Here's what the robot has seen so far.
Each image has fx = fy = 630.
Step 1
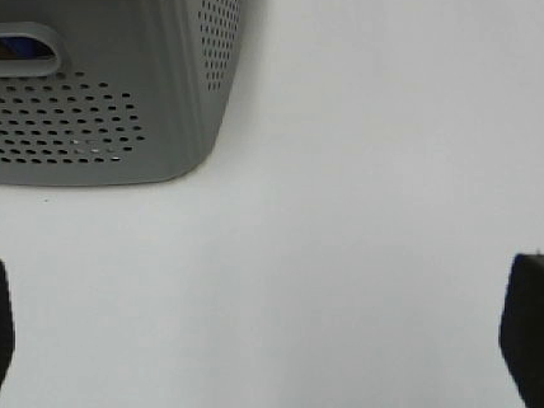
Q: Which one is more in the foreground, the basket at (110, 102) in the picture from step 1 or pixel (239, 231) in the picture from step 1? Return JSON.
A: {"answer": "basket at (110, 102) in the picture from step 1"}
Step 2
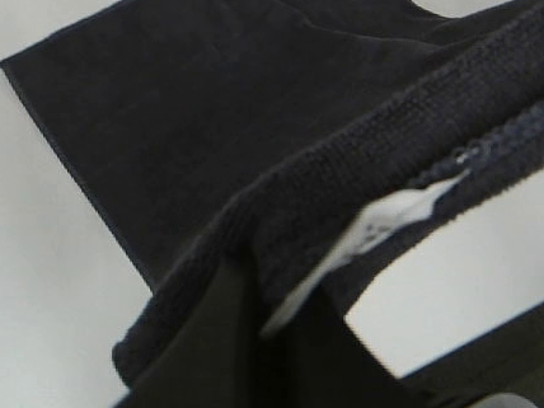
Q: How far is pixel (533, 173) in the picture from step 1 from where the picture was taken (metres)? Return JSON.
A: {"answer_m": 0.433}
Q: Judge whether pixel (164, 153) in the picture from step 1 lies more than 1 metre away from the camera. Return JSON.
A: {"answer": false}
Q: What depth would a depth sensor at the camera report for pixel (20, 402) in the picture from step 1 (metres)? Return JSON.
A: {"answer_m": 0.363}
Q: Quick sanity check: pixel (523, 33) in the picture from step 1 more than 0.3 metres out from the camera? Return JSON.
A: {"answer": true}
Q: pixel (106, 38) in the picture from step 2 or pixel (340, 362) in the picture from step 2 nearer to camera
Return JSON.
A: {"answer": "pixel (340, 362) in the picture from step 2"}
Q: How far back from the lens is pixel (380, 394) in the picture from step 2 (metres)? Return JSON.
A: {"answer_m": 0.076}
